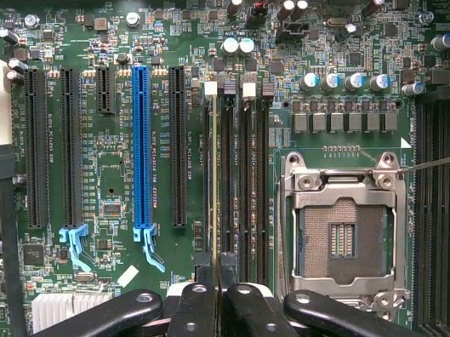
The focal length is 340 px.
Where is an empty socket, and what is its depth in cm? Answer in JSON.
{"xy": [345, 236], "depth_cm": 19.8}
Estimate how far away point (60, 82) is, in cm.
19.8
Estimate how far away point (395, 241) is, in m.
0.200
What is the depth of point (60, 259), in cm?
20.1
